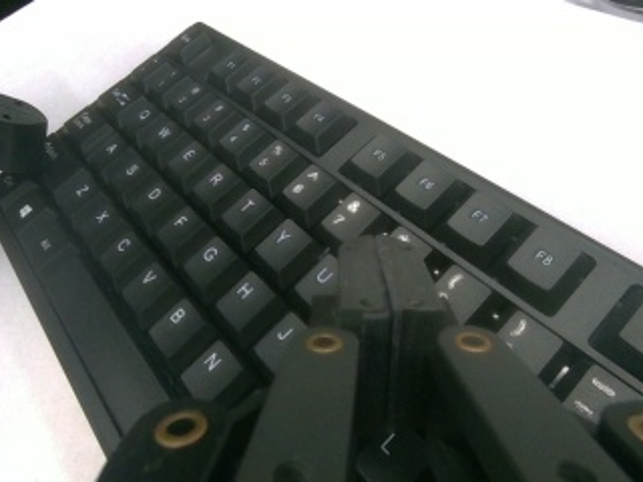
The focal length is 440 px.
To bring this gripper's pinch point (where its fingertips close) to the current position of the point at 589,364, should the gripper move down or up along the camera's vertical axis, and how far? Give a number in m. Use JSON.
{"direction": "down", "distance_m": 0.021}

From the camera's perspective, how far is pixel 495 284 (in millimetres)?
109

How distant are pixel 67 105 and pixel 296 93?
0.497 feet

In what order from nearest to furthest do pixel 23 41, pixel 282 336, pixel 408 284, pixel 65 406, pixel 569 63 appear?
pixel 408 284 < pixel 282 336 < pixel 65 406 < pixel 569 63 < pixel 23 41

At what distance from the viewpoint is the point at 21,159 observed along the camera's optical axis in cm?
17.5

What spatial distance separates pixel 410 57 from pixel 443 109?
3.7 cm

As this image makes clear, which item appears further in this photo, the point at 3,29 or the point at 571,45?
the point at 3,29

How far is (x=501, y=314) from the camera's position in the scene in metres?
0.10

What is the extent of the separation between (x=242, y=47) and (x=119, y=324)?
127mm

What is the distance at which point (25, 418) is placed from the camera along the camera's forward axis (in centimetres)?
14.6

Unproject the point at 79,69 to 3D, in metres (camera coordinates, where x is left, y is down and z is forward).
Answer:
(0.140, -0.100, 0.256)

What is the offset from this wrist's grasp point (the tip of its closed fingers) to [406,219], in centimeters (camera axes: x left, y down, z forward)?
(-1.3, -1.3, 1.5)

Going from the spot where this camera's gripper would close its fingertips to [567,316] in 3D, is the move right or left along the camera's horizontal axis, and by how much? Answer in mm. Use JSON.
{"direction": "right", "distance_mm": 46}

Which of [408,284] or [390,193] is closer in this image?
[408,284]

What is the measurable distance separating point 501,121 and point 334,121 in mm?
64

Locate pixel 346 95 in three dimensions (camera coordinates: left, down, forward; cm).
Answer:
(-1.1, -6.3, 18.9)

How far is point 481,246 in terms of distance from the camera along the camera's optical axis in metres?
0.11

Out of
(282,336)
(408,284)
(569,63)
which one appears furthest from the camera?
(569,63)

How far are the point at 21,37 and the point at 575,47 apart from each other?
13.08 inches

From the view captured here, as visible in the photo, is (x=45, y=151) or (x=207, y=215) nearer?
(x=207, y=215)

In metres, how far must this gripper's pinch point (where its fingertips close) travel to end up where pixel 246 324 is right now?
0.04

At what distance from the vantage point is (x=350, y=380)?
6.0 centimetres

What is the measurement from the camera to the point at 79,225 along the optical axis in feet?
0.53

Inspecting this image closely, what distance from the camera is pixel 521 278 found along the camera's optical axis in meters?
0.11

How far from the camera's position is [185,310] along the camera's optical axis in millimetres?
128

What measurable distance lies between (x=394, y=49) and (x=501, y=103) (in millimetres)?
59

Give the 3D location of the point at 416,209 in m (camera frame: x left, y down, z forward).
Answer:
(-0.027, -0.009, 0.124)
